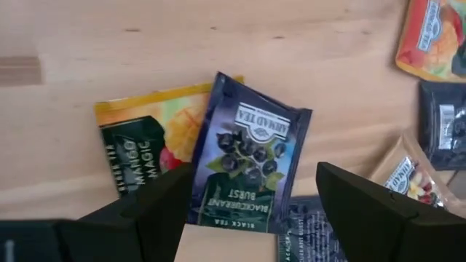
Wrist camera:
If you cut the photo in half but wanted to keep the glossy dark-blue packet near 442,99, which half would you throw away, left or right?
Left.
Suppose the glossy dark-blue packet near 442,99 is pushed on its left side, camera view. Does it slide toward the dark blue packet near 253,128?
No.
